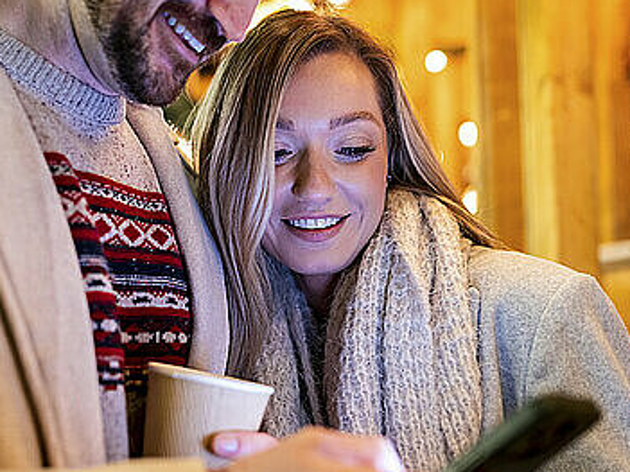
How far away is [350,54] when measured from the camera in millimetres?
1465

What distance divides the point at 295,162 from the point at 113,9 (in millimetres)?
425

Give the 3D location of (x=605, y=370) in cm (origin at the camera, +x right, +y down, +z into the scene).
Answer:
(36, 17, 116)

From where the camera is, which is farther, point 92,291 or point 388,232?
point 388,232

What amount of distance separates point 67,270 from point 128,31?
339 millimetres

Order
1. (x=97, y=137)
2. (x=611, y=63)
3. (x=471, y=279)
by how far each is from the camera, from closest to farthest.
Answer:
(x=97, y=137) < (x=471, y=279) < (x=611, y=63)

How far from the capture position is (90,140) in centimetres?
110

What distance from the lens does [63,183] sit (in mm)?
986

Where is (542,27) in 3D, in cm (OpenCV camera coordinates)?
(64, -59, 264)

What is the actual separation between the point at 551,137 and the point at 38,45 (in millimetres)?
1834

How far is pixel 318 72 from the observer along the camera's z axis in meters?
1.41

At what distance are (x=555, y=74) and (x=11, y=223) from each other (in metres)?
2.11

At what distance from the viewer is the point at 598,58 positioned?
386 cm

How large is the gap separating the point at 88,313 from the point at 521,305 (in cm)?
62

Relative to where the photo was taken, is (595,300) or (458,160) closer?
(595,300)

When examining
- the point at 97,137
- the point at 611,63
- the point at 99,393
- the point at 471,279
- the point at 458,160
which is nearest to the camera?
the point at 99,393

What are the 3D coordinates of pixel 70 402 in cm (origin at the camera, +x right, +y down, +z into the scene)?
(-22, 15, 80)

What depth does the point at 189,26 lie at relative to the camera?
1081 mm

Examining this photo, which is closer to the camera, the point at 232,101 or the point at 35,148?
the point at 35,148

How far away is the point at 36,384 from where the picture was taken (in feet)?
2.57

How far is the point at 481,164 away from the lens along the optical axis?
2937 mm

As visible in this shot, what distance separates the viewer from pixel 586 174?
2.66 meters

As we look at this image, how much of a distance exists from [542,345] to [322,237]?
370mm
